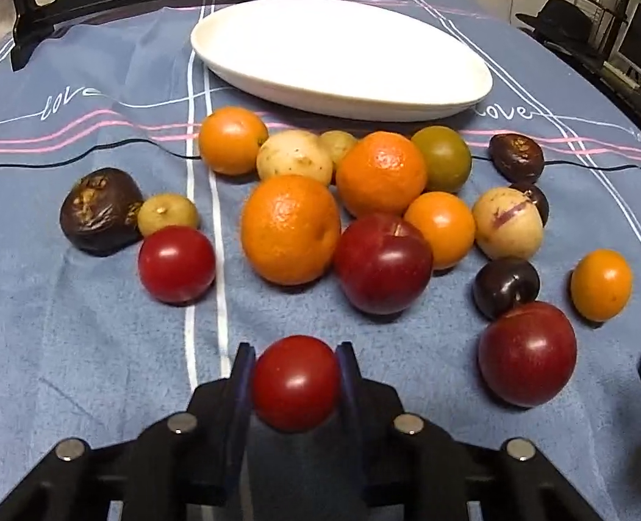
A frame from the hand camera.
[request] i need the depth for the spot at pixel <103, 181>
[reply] 6.2 inches
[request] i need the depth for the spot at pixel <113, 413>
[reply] 4.5 inches
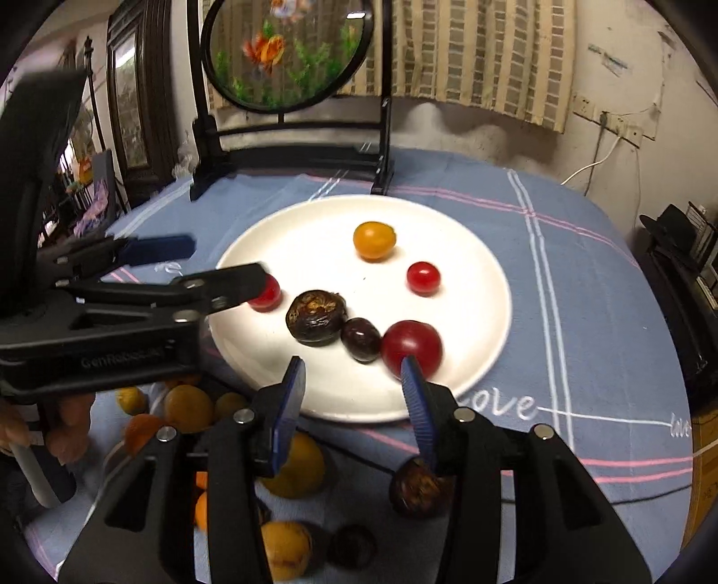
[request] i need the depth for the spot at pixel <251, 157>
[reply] 16.9 inches
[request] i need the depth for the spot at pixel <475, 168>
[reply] 17.2 inches
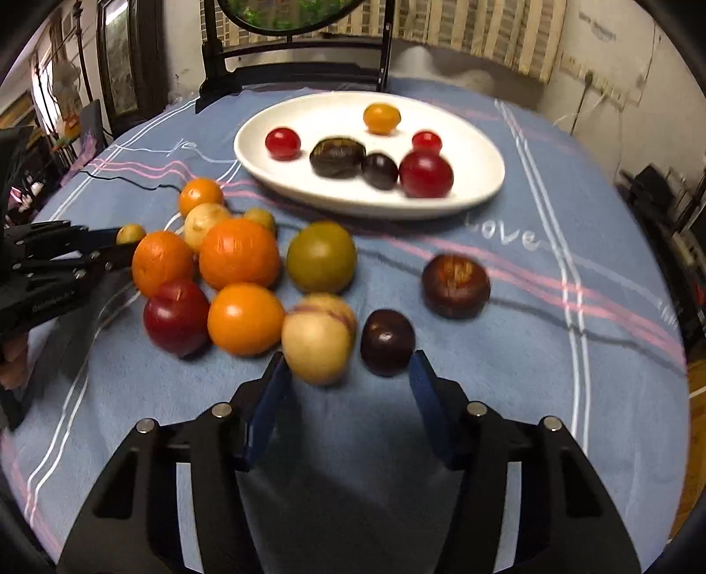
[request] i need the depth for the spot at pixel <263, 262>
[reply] 5.2 inches
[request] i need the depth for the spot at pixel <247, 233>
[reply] 5.0 inches
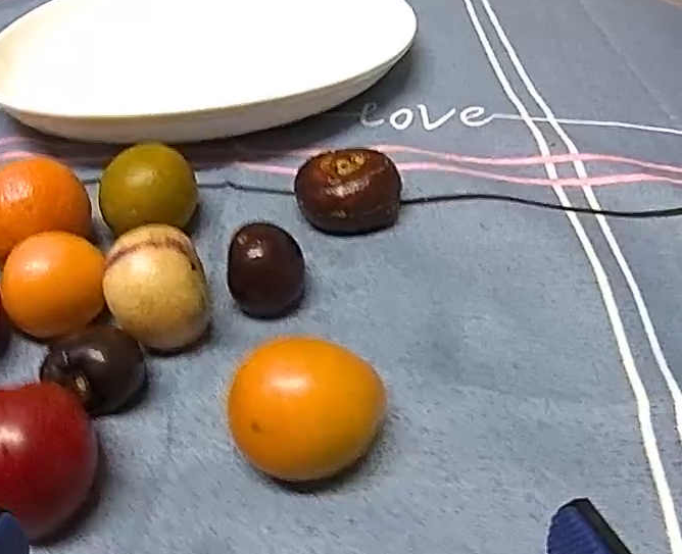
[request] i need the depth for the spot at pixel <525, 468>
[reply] 6.5 inches
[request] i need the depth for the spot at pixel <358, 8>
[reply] 15.0 inches
